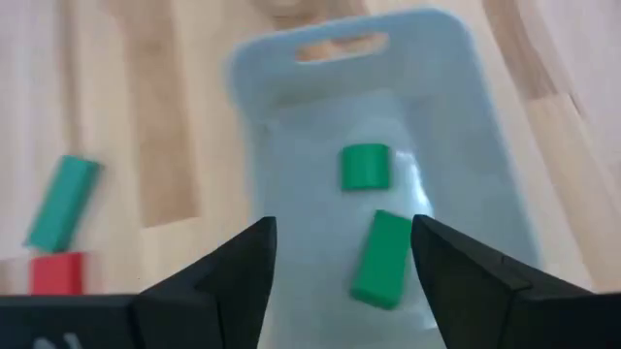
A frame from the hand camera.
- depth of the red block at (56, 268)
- Maybe 22.3 centimetres.
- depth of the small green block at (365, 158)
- Maybe 21.0 centimetres.
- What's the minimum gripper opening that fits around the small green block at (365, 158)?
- Around 3.4 centimetres, I'd say.
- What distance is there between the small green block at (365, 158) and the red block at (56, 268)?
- They're about 23.4 centimetres apart.
